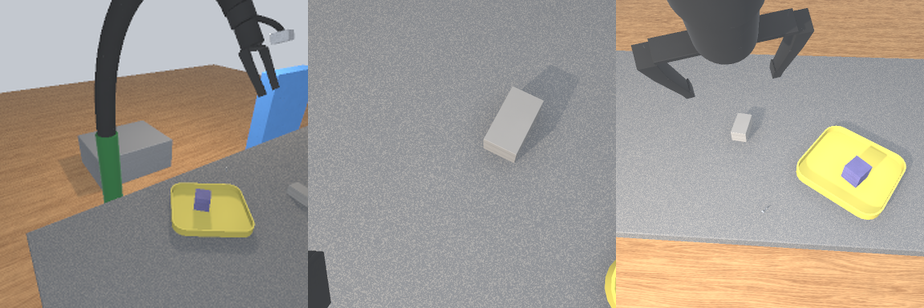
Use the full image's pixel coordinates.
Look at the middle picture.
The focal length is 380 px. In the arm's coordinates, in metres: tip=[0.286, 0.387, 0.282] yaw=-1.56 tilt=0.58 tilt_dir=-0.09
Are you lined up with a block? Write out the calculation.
Block: pixel (513, 124)
Going straight down, the gripper lands at: (492, 277)
Offset right in the picture ~ 0.017 m
Offset up in the picture ~ 0.141 m
Picture right, in the arm's axes = (cos(yaw), sin(yaw)) = (cos(-1.56), sin(-1.56)) = (0.011, -1.000)
Picture up, in the arm's axes = (-sin(yaw), cos(yaw)) = (1.000, 0.011)
Move = offset right * picture right + offset up * picture up = 0.017 * (0.011, -1.000) + 0.141 * (1.000, 0.011) = (0.141, -0.015) m
Target = tip + move = (0.286, 0.387) + (0.141, -0.015) = (0.427, 0.372) m
Distance to move = sqrt(0.141**2 + (-0.015)**2) = 0.142 m
Lined up (within 0.02 m)? 0.142 >= 0.02, so no
